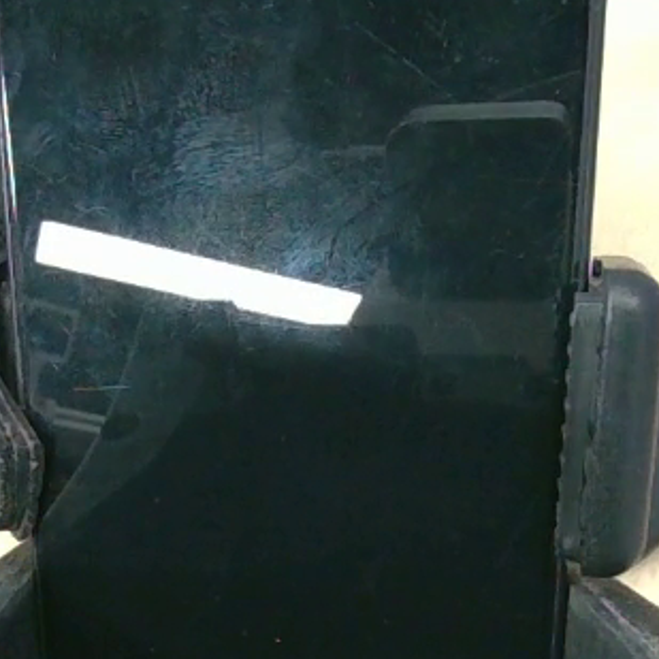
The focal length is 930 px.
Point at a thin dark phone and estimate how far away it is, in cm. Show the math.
Location: (299, 109)
Endpoints: (41, 432), (559, 432)
Span in the image = 559 - 41 = 518 px
Physical span ≈ 6.4 cm
Depth = focal length × physical span / span in the image = 930 × 6.4 / 518 = 11.5 cm
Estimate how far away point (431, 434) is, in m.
0.112
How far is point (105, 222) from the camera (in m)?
0.111
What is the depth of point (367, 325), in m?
0.110
